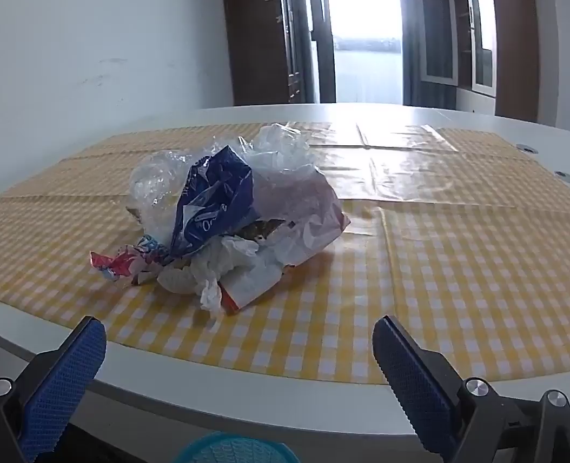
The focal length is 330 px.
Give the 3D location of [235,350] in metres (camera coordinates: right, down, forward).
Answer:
(-0.032, 0.081, 0.215)

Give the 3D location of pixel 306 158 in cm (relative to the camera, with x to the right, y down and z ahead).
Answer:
(2.3, -7.5, 33.4)

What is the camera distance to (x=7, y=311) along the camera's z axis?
0.233 metres

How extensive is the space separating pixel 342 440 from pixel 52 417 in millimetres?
152

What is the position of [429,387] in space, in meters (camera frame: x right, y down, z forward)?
(0.040, 0.041, 0.077)

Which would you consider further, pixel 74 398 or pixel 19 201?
pixel 19 201

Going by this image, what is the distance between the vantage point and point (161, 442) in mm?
778

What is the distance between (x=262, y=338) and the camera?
22.5 cm

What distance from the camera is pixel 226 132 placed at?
32.07 inches

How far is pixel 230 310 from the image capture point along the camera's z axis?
0.250 meters

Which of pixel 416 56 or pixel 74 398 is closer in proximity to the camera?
pixel 74 398

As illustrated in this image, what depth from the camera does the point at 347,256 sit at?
309 millimetres

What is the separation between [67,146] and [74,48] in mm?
362

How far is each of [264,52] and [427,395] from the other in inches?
103.00

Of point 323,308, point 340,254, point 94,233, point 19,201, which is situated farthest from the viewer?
point 19,201

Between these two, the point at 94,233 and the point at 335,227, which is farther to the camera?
the point at 94,233

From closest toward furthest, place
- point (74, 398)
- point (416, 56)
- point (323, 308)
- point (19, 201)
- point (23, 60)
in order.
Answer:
point (74, 398) → point (323, 308) → point (19, 201) → point (23, 60) → point (416, 56)

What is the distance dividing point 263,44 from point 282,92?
41.3 cm

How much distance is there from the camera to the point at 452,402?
68mm

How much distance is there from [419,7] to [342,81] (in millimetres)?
1254

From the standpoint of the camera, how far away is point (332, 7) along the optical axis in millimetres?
2978

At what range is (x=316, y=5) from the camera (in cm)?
292.4

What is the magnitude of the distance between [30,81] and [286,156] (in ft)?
3.021
